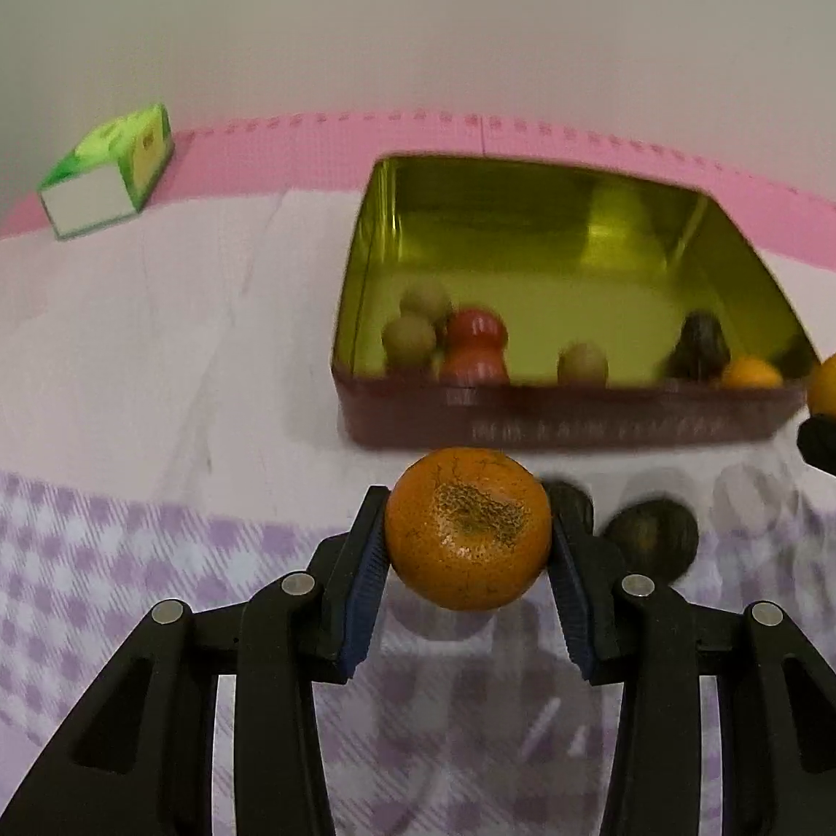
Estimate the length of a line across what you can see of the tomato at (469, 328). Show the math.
Physical size ≈ 2.7 cm
Edges: (446, 329), (505, 328)
Size in pixels = sqrt((505 - 446)^2 + (329 - 328)^2) = 59 px
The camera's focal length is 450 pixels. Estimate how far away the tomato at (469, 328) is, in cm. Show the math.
Distance from the camera = focal length * physical size / size in pixels = 450 * 2.7 / 59 = 20.6 cm
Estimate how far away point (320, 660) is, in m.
0.064
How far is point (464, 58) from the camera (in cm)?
35.3
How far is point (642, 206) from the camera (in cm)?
28.5
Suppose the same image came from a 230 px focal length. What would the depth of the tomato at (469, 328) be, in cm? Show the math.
Distance from the camera = focal length * physical size / size in pixels = 230 * 2.7 / 59 = 10.5 cm
